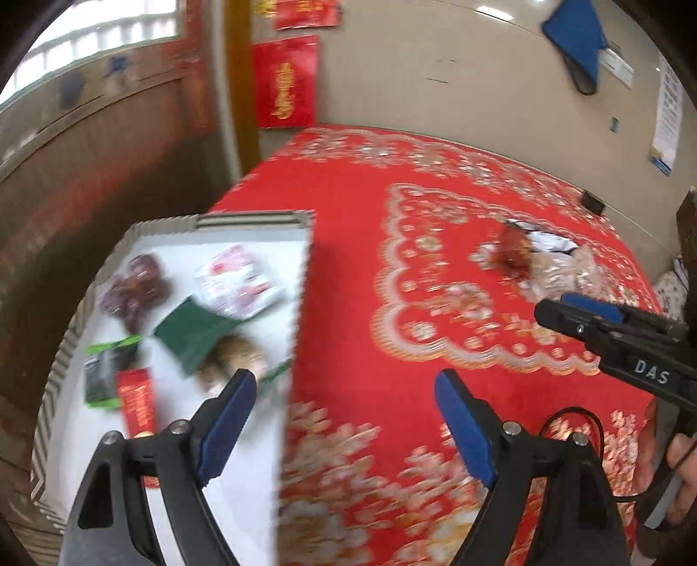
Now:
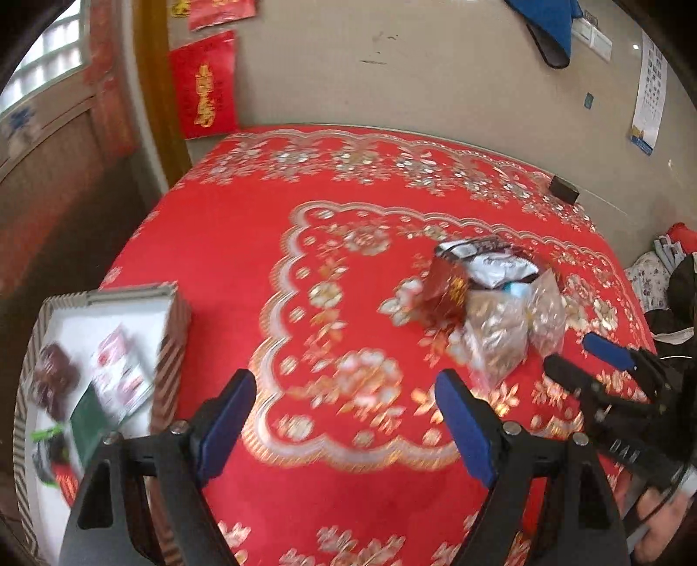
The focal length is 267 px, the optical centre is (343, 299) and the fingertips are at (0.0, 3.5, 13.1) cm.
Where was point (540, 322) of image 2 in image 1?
[583, 275]
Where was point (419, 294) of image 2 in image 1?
[495, 253]
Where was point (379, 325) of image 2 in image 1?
[471, 268]
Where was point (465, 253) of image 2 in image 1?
[526, 227]
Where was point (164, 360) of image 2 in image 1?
[306, 266]
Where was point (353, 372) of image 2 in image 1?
[459, 295]
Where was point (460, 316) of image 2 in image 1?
[526, 268]
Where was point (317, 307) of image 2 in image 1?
[423, 250]
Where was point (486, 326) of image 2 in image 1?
[547, 272]
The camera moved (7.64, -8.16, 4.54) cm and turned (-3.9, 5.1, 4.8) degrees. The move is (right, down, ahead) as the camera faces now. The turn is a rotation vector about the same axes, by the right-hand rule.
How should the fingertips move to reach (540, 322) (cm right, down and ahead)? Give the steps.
In image 1: (583, 275)
Lens distortion: too large to triangulate
Estimated depth ≈ 17.7 cm
Right of the camera ≈ 16.3 cm
Down from the camera ≈ 1.9 cm
From the fingertips = (right, down, depth) - fingertips = (16.3, 1.9, 17.7) - (0.0, 3.5, 13.1) = (16.3, -1.6, 4.6) cm
Would closing now pinch that exact spot? no
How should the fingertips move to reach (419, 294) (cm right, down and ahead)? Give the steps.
In image 1: (495, 253)
Lens distortion: too large to triangulate
Estimated depth ≈ 23.7 cm
Right of the camera ≈ 6.9 cm
Down from the camera ≈ -0.5 cm
From the fingertips = (right, down, depth) - fingertips = (6.9, -0.5, 23.7) - (0.0, 3.5, 13.1) = (6.9, -4.0, 10.6) cm
Would closing now pinch that exact spot? no
